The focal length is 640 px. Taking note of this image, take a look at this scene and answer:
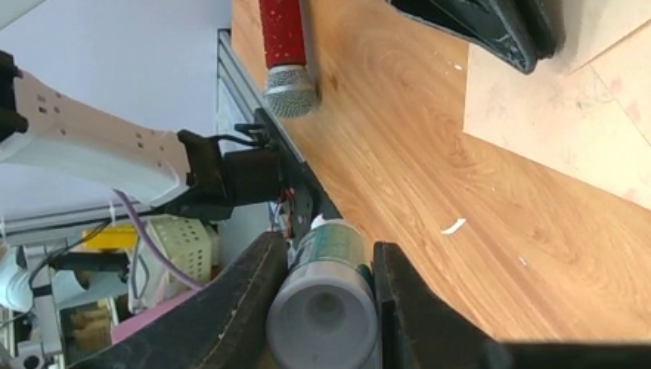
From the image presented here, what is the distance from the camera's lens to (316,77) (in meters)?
0.614

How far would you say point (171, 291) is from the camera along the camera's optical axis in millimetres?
1073

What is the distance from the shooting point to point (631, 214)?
11.13 inches

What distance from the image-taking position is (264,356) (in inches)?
4.54

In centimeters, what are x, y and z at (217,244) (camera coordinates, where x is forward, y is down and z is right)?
(111.6, 10.3, -18.5)

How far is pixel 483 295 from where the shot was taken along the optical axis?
403 millimetres

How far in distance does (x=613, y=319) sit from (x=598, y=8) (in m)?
0.149

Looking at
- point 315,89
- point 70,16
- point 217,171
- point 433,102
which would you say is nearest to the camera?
point 433,102

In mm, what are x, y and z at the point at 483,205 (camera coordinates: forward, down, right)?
(389, 13, 98)

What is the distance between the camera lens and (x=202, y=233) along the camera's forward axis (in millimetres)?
1083

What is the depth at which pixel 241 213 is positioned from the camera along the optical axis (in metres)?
0.951

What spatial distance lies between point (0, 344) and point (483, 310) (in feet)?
3.027

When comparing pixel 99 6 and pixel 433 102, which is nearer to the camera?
pixel 433 102

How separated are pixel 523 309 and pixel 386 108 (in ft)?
0.635

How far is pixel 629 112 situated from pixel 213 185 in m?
0.462

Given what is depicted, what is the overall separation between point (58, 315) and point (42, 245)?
12.3 centimetres

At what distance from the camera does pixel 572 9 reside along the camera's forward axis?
0.297m

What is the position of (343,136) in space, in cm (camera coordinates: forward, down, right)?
(57.7, -4.4, 1.7)

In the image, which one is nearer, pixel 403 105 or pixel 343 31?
pixel 403 105

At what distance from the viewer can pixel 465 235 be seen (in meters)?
0.412

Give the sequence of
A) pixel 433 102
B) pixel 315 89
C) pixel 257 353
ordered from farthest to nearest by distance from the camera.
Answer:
pixel 315 89
pixel 433 102
pixel 257 353

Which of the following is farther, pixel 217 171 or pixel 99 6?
pixel 99 6

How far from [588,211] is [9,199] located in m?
0.908
